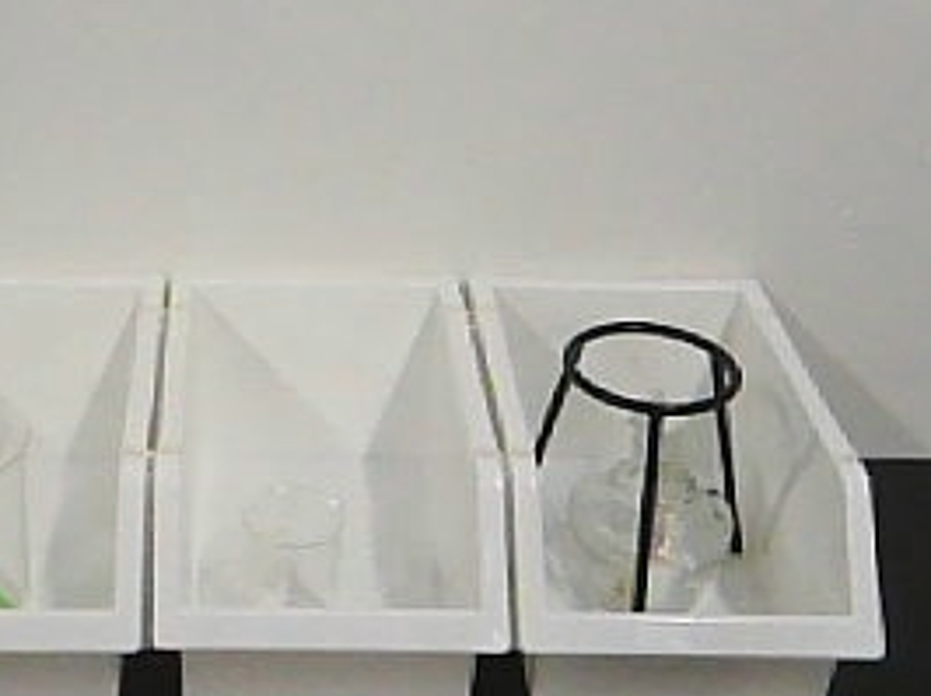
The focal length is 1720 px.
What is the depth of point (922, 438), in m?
0.966
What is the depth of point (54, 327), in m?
0.920
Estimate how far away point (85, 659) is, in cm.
75.2
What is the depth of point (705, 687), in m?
0.767
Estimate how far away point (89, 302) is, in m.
0.917
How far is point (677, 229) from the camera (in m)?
0.904
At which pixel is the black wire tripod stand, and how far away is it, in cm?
(649, 368), 92.0 cm
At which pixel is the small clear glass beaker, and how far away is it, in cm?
(288, 529), 88.5 cm
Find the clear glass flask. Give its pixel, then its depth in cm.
(600, 470), 94.7 cm
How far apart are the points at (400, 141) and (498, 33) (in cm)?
7.5
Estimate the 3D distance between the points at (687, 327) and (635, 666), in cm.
22.2
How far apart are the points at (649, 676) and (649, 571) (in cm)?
8.7
